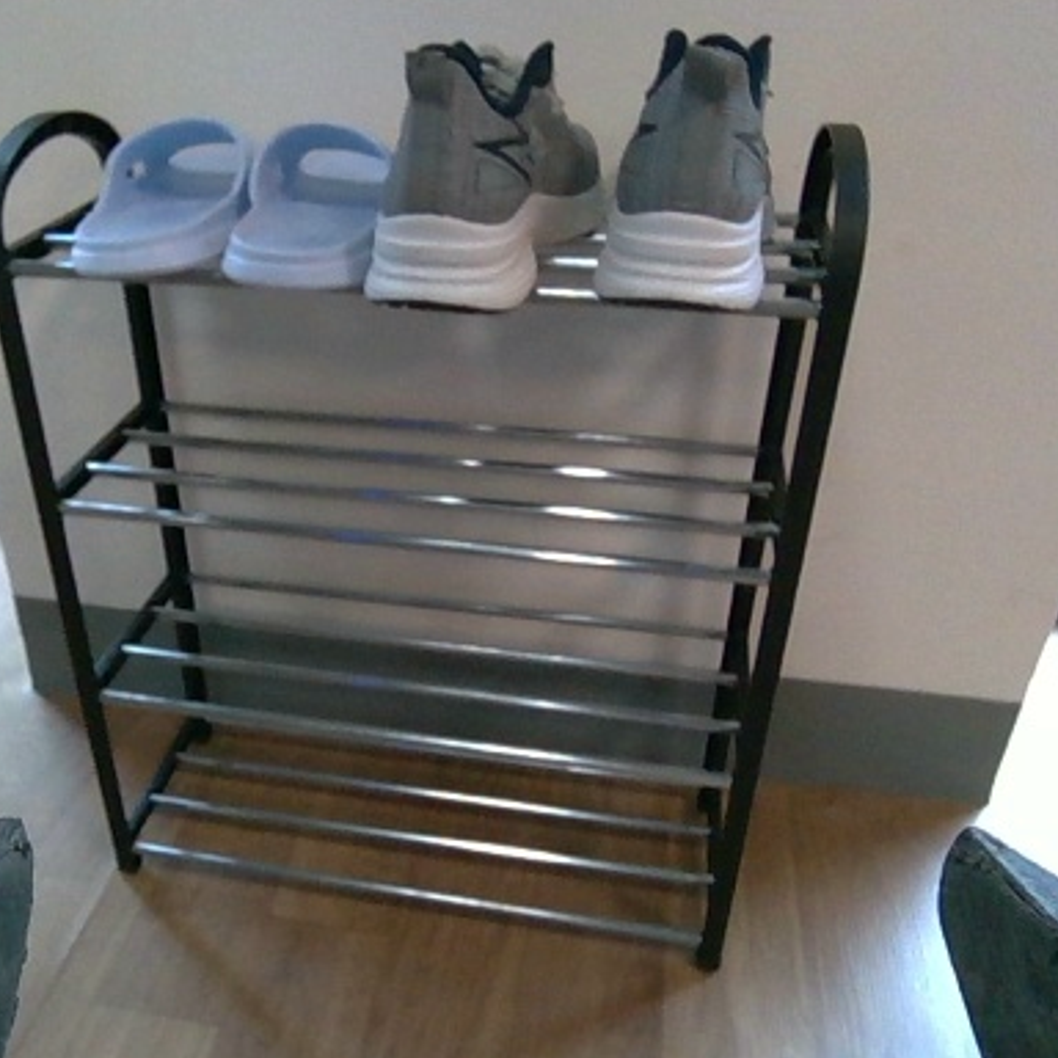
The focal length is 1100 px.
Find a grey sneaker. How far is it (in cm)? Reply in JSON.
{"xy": [687, 227], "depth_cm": 54.1}
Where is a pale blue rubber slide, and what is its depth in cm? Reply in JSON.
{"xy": [301, 238], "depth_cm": 62.2}
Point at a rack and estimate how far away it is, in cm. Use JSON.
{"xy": [400, 775], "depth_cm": 105.5}
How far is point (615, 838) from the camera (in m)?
0.99
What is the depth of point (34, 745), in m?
1.15
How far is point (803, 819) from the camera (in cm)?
101.7
